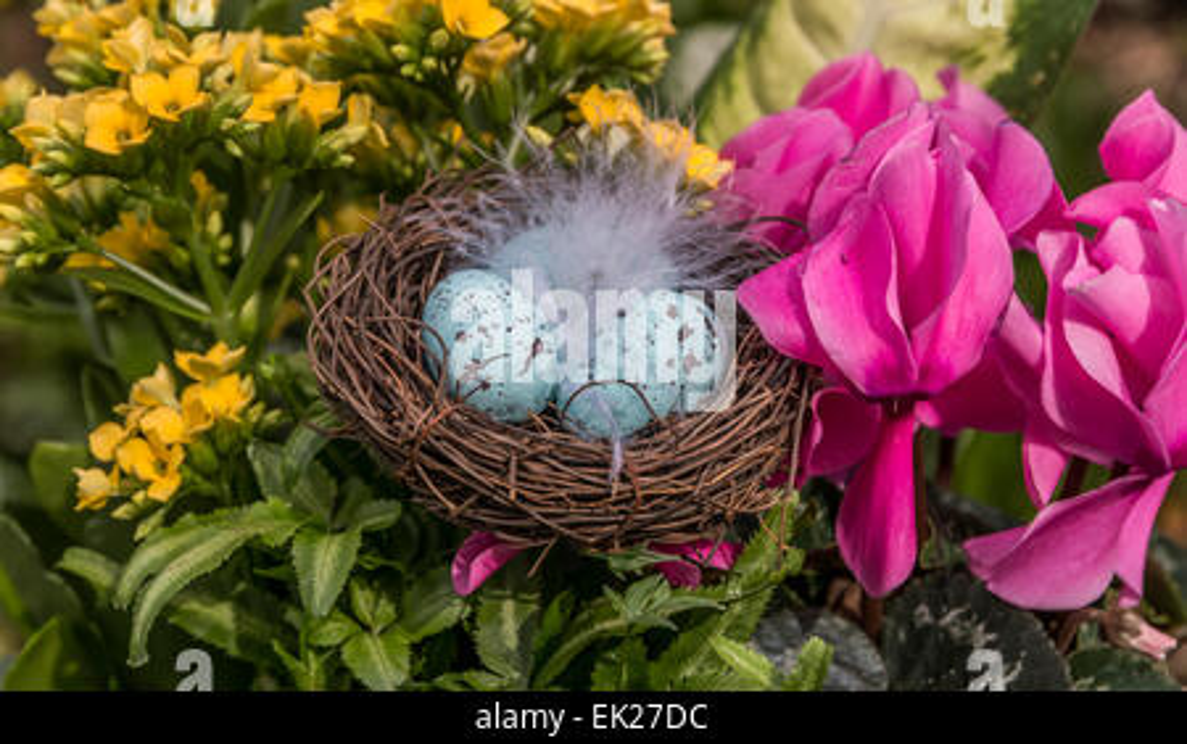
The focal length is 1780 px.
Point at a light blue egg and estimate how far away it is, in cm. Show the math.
Location: (647, 362)
Opposite edges: (568, 423), (713, 317)
Size in the image = √((713 - 568)² + (423 - 317)²) = 180 px
Physical size ≈ 2.7 cm
Distance = focal length × physical size / size in the image = 1780 × 2.7 / 180 = 26.7 cm
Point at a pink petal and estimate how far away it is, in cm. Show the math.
Location: (961, 280)
Opposite edges: (950, 383), (953, 151)
Size in the image = √((953 - 950)² + (383 - 151)²) = 232 px
Physical size ≈ 3.3 cm
Distance = focal length × physical size / size in the image = 1780 × 3.3 / 232 = 25.3 cm
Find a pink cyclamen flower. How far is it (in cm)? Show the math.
Location: (887, 331)
Opposite edges: (866, 589), (919, 109)
Size in the image = √((919 - 866)² + (589 - 109)²) = 483 px
Physical size ≈ 7.0 cm
Distance = focal length × physical size / size in the image = 1780 × 7.0 / 483 = 25.8 cm
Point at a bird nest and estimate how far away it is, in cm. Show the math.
Location: (534, 449)
Opposite edges: (307, 296), (766, 507)
Size in the image = √((766 - 307)² + (507 - 296)²) = 505 px
Physical size ≈ 7.4 cm
Distance = focal length × physical size / size in the image = 1780 × 7.4 / 505 = 26.1 cm
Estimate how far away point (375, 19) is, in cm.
27.6
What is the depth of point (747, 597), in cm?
27.0
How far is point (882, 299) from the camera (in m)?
0.26
